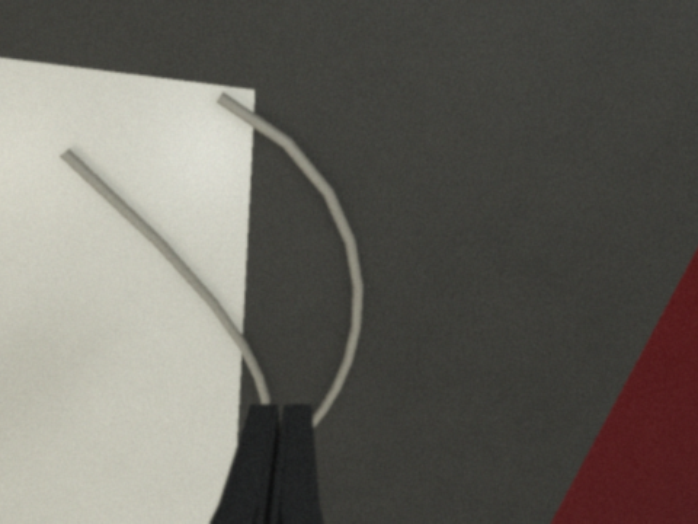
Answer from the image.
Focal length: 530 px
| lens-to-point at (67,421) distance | 295 millimeters |
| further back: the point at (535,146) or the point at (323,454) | the point at (323,454) |
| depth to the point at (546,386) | 307 millimeters |
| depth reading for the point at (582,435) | 332 millimeters |
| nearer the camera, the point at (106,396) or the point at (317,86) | the point at (317,86) |
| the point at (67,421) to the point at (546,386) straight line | 270 millimeters |
